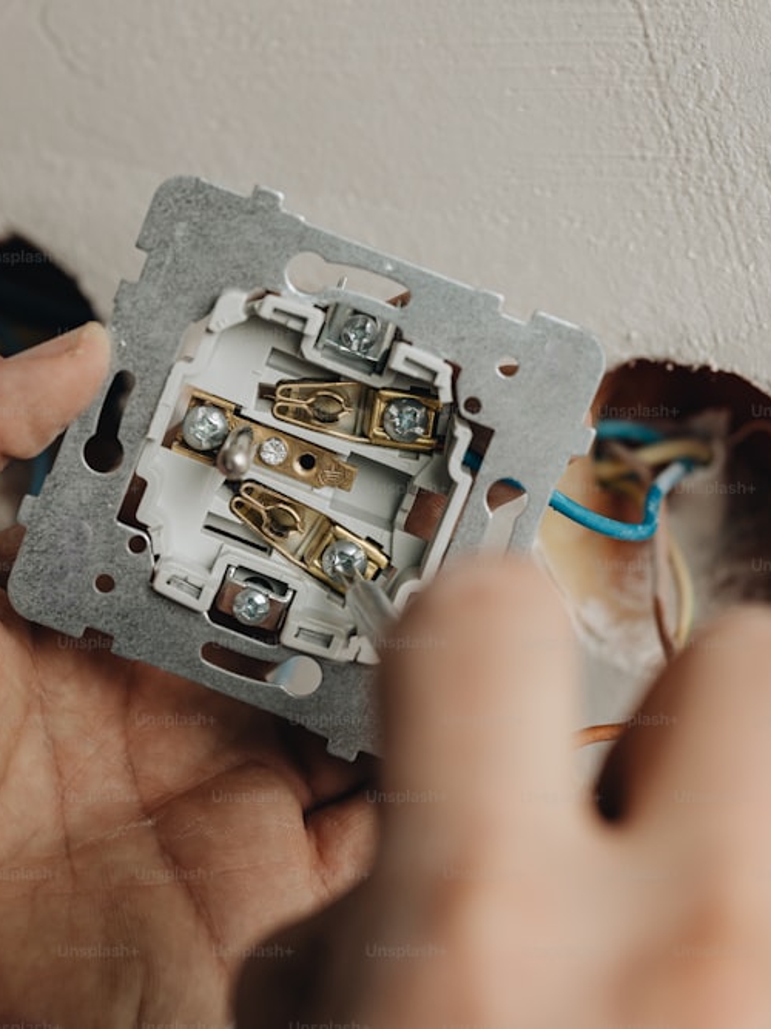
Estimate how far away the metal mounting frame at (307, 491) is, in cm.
19.3
